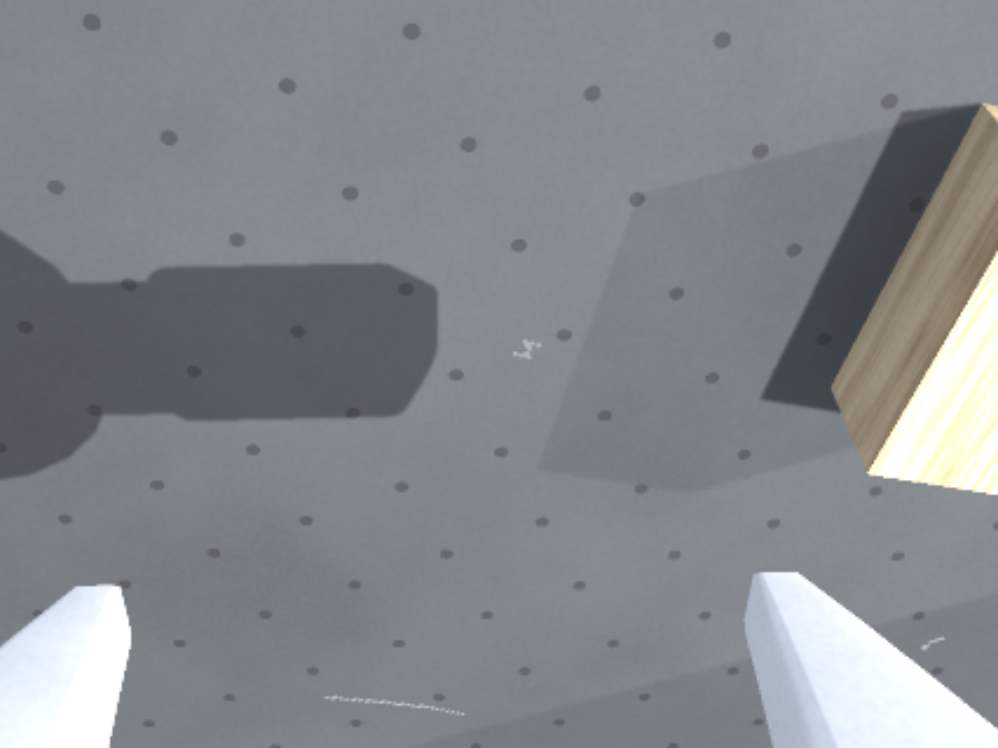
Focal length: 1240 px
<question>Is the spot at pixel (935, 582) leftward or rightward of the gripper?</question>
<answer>Right.</answer>
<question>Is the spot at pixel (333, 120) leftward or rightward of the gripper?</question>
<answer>Left.</answer>
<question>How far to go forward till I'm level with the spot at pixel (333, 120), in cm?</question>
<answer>Approximately 5.4 centimeters.</answer>
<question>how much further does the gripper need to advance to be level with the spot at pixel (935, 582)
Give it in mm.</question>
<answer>Approximately 54 millimeters.</answer>
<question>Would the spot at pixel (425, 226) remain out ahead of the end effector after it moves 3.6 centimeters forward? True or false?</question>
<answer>True.</answer>
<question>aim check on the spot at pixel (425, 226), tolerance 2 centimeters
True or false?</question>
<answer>True.</answer>
